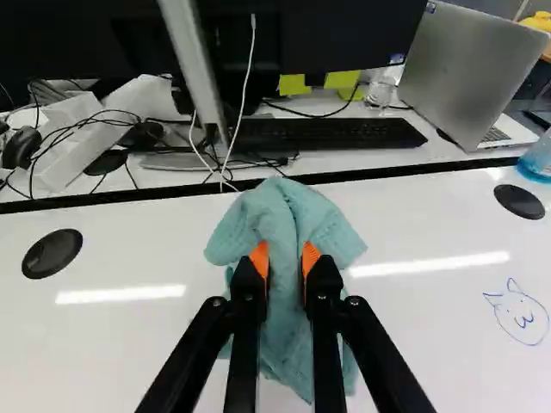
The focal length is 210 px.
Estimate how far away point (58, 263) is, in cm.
29.9
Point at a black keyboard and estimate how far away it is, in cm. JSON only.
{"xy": [269, 133], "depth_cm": 45.5}
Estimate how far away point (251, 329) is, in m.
0.10
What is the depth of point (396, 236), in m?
0.34
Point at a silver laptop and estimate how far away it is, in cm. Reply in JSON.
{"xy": [471, 58], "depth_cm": 40.3}
